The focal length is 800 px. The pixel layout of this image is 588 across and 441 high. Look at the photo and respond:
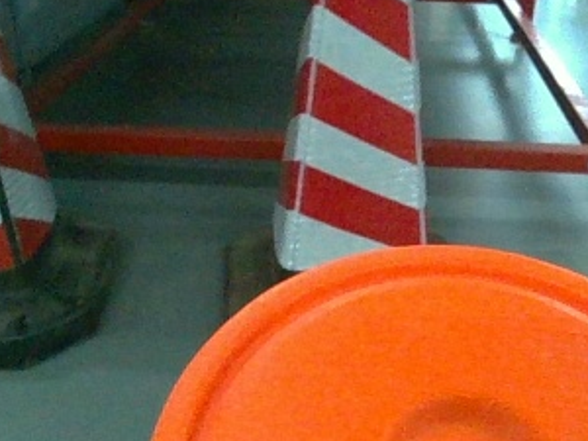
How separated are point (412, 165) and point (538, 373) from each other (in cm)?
98.3

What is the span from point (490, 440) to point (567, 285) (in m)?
0.015

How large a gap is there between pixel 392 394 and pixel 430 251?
0.047 ft

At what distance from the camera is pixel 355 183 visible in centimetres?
103.3

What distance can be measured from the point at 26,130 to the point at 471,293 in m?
1.131

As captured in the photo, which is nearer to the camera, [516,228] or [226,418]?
[226,418]

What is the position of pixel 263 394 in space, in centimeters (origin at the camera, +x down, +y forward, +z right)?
(1.4, 6.4, -0.3)

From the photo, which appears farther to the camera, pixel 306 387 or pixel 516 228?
pixel 516 228

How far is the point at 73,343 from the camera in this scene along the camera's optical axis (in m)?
1.087

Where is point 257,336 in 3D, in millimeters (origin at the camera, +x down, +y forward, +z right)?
(10, 66, -3)

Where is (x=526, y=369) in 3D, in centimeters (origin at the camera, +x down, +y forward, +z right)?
(1.2, 6.3, 1.9)

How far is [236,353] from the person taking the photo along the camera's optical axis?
0.066 m

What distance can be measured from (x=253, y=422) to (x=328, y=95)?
946mm

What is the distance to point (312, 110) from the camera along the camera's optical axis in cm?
99.8

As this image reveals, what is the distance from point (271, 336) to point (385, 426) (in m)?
0.012

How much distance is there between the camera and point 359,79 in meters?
0.989

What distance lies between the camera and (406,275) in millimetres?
67

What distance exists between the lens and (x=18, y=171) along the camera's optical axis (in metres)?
1.076

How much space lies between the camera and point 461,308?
65mm

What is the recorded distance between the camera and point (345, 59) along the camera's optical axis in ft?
3.218
